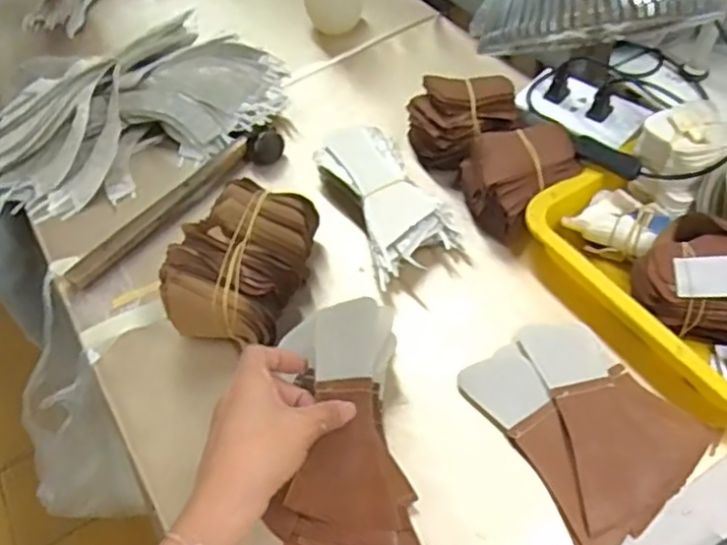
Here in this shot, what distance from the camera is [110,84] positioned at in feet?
2.334

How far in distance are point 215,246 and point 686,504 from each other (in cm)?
39.0

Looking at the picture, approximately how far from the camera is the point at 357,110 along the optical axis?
760 mm

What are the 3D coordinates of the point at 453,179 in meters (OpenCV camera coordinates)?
(0.088, -0.091, 0.659)

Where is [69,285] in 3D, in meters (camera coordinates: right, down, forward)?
(-0.264, 0.012, 0.622)

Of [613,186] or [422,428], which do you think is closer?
[422,428]

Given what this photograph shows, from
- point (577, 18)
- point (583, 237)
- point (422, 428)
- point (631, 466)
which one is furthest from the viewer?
point (583, 237)

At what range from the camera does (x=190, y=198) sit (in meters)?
0.671

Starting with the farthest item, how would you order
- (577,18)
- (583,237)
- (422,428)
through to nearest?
(583,237) → (422,428) → (577,18)

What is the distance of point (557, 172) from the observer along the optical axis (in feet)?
1.903

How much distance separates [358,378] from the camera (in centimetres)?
48.2

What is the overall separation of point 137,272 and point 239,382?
10.08 inches

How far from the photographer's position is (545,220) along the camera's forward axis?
0.563 metres

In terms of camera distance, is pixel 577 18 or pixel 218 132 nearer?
pixel 577 18

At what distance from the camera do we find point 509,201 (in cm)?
56.9

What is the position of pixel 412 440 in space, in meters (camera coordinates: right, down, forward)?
(0.036, 0.124, 0.496)

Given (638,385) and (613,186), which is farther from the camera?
(613,186)

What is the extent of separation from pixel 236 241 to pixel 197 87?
25.3 cm

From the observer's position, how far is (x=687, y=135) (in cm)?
53.5

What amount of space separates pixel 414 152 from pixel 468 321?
200 mm

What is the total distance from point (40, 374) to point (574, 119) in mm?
564

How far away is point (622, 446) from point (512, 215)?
21.2 cm

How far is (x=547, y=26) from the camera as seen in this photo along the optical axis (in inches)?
9.16
